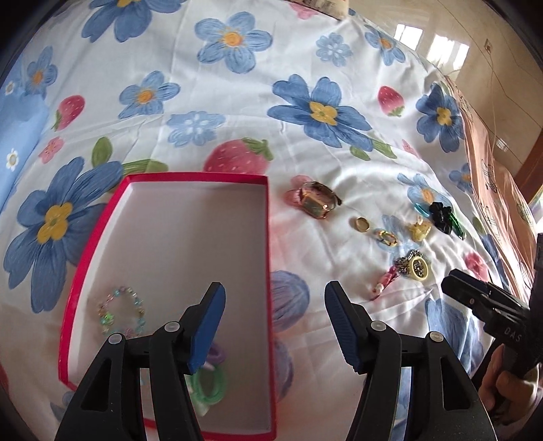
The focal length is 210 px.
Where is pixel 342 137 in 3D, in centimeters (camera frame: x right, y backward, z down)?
(15.8, -43.5, -21.8)

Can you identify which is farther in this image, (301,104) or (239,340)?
(301,104)

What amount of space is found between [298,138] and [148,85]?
0.36 meters

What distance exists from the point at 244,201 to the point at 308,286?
5.28 inches

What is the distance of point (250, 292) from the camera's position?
0.650 ft

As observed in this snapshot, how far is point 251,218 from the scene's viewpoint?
0.833 ft

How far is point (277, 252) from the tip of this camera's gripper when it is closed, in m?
0.10

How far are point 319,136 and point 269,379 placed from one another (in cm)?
43.4

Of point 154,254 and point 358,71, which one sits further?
point 358,71

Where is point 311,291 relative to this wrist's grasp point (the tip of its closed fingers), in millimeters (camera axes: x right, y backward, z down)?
(38, -78, 26)

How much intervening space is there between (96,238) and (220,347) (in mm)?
192

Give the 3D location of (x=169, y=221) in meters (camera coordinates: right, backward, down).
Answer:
(-0.129, -0.235, -0.013)

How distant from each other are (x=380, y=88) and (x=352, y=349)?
0.71 m

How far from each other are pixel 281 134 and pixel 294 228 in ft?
0.71

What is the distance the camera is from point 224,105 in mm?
388

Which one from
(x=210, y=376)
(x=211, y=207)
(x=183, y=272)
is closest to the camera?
(x=210, y=376)

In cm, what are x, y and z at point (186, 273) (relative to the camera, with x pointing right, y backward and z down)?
(-9.1, -20.1, 4.3)

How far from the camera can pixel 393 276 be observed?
226 millimetres

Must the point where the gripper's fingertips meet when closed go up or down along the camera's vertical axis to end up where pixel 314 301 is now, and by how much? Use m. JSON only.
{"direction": "down", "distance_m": 0.035}

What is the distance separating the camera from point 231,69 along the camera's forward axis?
0.36m

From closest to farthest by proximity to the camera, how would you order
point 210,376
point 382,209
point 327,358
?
point 210,376 < point 327,358 < point 382,209

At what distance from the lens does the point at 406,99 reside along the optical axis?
499 millimetres

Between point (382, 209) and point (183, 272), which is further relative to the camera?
point (382, 209)

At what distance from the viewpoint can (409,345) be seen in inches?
2.43

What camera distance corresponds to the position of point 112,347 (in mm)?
53

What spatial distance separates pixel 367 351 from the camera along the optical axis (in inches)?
2.47

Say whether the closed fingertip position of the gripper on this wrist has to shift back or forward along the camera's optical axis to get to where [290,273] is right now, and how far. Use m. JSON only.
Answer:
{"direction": "forward", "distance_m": 0.089}
